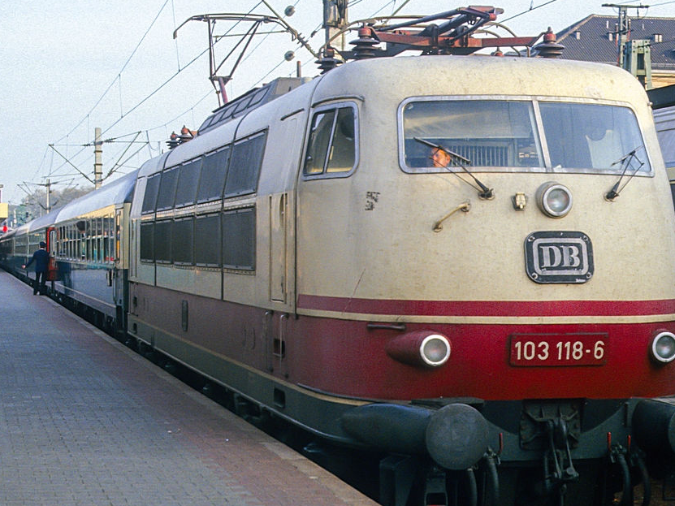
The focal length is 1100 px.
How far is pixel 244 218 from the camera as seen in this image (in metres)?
9.31

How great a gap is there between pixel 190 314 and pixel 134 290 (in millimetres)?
4168

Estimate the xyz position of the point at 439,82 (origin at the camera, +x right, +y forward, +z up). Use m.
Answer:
(0.68, 7.36, 1.14)

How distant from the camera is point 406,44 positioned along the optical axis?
8940 millimetres

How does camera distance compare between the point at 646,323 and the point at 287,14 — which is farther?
the point at 287,14

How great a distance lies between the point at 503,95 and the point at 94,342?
1181 cm

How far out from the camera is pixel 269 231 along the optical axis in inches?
334

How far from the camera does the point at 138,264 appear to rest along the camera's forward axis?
49.8 ft

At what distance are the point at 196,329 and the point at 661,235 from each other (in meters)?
5.51

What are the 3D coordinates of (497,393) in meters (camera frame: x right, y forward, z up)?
(1.00, 6.87, -0.88)

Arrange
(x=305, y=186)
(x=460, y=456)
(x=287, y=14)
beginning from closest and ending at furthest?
1. (x=460, y=456)
2. (x=305, y=186)
3. (x=287, y=14)

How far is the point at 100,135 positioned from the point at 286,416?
38949 millimetres

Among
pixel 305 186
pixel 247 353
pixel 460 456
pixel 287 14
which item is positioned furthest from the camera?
pixel 287 14

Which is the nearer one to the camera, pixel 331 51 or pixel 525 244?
pixel 525 244

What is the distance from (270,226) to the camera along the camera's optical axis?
8446mm

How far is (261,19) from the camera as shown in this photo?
60.0ft

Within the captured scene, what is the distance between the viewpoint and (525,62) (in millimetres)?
7596

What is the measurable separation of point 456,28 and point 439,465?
153 inches

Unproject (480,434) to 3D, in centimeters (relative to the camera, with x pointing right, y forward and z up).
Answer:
(84, 642, -107)

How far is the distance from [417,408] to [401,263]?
0.94 meters

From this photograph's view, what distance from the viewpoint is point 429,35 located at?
29.3 ft

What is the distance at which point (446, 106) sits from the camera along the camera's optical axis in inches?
288

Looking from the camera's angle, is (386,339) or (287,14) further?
(287,14)
